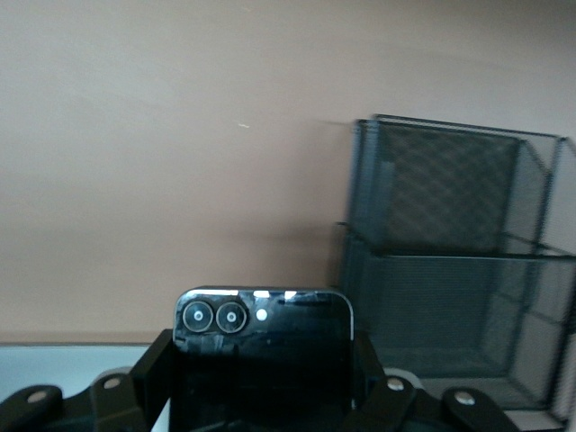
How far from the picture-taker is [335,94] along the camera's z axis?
43.6 cm

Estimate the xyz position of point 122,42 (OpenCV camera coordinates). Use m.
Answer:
(-0.191, -0.199, 0.394)

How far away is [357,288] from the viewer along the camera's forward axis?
0.369 metres

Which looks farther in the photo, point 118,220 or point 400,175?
point 400,175

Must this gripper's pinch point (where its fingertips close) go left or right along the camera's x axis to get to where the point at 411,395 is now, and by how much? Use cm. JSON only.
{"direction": "right", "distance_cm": 4.8}

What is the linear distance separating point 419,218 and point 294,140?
0.203 metres

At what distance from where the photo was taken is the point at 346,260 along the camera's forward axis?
429 millimetres

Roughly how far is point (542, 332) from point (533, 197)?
171 mm

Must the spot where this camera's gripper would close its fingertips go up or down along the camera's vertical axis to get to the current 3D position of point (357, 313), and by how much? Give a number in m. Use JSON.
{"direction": "down", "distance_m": 0.038}

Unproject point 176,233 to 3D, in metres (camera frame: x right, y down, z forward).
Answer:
(-0.143, 0.020, 0.440)

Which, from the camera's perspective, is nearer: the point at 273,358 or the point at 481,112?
the point at 273,358

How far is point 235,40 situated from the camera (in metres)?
0.410

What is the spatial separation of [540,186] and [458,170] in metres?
0.100

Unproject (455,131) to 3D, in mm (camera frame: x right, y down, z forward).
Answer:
(222, -115, 465)

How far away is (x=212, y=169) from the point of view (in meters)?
0.432

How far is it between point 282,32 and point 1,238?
416 millimetres

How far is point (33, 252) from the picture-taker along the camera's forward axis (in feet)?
1.375

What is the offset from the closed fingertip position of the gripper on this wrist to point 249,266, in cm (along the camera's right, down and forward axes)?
(-4.3, 0.6, 29.7)

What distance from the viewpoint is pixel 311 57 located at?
42.5cm

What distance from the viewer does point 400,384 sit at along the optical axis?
108 millimetres

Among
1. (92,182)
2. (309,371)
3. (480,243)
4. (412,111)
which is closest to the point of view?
(309,371)

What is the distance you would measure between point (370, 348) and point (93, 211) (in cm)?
39.9

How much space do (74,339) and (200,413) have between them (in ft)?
1.299

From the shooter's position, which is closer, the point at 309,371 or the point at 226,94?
the point at 309,371

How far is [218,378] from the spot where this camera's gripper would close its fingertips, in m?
0.029

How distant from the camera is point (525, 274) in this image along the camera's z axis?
45.5 cm

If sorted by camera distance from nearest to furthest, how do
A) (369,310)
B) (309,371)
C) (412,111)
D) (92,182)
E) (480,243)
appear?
(309,371) < (369,310) < (92,182) < (412,111) < (480,243)
